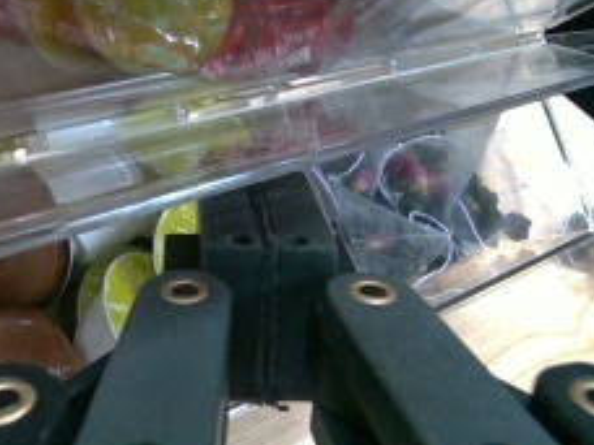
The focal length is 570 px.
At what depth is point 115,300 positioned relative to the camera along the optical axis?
0.536 ft

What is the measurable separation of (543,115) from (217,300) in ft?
0.756

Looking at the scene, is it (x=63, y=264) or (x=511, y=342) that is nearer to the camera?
(x=63, y=264)

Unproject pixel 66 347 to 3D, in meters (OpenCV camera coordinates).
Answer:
(-0.067, 0.036, 0.156)

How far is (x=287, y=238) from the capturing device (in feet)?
0.301

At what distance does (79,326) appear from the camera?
176mm

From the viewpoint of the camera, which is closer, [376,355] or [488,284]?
[376,355]

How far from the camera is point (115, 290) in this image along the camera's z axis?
0.166m

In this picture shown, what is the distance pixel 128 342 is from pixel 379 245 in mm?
184

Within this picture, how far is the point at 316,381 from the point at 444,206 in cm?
18.9

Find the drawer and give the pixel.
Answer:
[178, 178]

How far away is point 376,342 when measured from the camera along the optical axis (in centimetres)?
7.0

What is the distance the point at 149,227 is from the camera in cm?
19.5

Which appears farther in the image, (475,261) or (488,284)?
(475,261)

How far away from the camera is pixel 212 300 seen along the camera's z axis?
0.076 m

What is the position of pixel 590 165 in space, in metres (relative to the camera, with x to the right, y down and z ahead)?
(0.204, -0.041, 0.435)

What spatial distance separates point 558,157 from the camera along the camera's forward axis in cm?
26.7

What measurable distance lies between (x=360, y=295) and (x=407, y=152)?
0.635 ft
